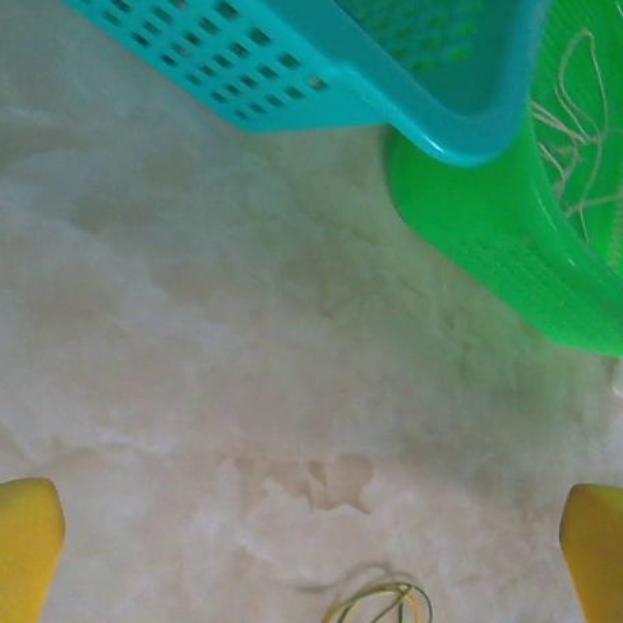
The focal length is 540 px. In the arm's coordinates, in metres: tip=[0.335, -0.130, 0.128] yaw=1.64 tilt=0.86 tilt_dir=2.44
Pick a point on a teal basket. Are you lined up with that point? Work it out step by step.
Teal basket: at (435, 61)
Where the gripper would land if it went straight down: (100, 443)
Gap right in the picture ≈ 0.075 m
Gap up in the picture ≈ 0.128 m
Picture right, in the arm's axes = (cos(yaw), sin(yaw)) = (cos(1.64), sin(1.64)) = (-0.069, 0.998)
Picture up, in the arm's axes = (-sin(yaw), cos(yaw)) = (-0.998, -0.069)
Move = gap right * picture right + gap up * picture up = 0.075 * (-0.069, 0.998) + 0.128 * (-0.998, -0.069) = (-0.133, 0.066) m
New position = tip + move = (0.335, -0.130) + (-0.133, 0.066) = (0.202, -0.064) m
Distance to move = sqrt((-0.133)^2 + 0.066^2) = 0.148 m
Lined up (within 0.02 m)? 0.148 >= 0.02, so no
